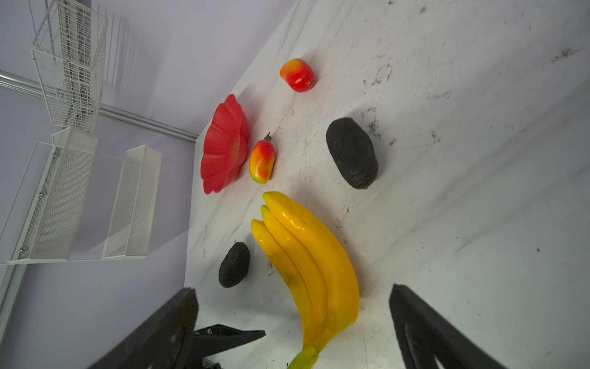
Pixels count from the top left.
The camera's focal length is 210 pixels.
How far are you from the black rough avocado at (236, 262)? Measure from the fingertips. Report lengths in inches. 13.7 inches.
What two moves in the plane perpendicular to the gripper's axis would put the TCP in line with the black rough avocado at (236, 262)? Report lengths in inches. Left 4.1 inches, down 9.2 inches.
